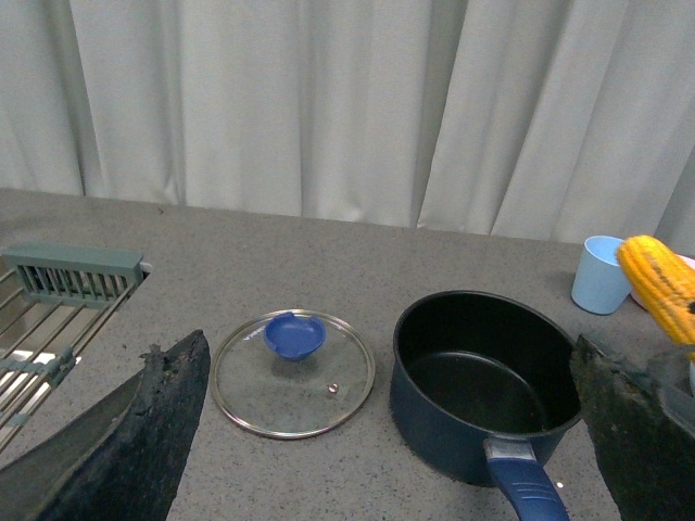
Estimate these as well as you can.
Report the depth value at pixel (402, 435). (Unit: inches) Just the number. 15.4
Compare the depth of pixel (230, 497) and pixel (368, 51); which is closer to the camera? pixel (230, 497)
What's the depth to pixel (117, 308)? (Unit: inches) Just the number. 22.6
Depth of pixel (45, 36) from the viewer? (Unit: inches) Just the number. 24.6
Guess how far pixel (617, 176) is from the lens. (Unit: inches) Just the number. 25.9
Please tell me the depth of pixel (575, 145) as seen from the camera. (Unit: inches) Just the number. 24.7
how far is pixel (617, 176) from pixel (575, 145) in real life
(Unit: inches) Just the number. 3.7
